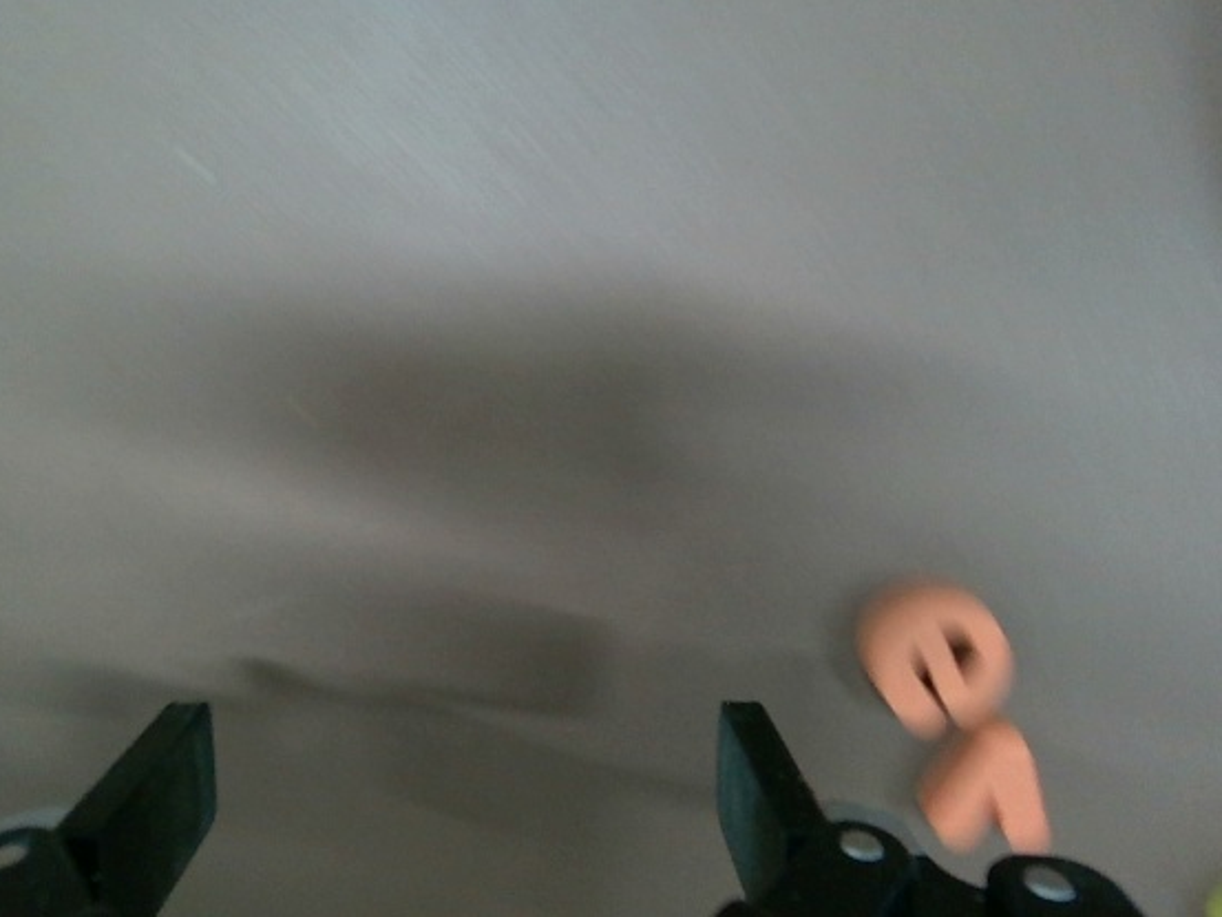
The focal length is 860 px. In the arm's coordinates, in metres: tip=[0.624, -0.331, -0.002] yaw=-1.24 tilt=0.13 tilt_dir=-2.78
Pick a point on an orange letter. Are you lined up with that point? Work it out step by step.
Orange letter: at (935, 652)
Where the gripper would land: (468, 709)
Gap right in the picture ≈ 0.089 m
Gap up in the picture ≈ 0.013 m
Picture right, in the arm's axes = (cos(yaw), sin(yaw)) = (cos(-1.24), sin(-1.24)) = (0.325, -0.946)
Picture up, in the arm's axes = (-sin(yaw), cos(yaw)) = (0.946, 0.325)
Move = gap right × picture right + gap up × picture up = 0.089 × (0.325, -0.946) + 0.013 × (0.946, 0.325) = (0.041, -0.080) m
Goal = tip + move = (0.624, -0.331) + (0.041, -0.080) = (0.665, -0.411) m
Distance to move = √(0.041² + (-0.080)²) = 0.090 m
Lined up (within 0.02 m)? 0.090 ≥ 0.02, so no
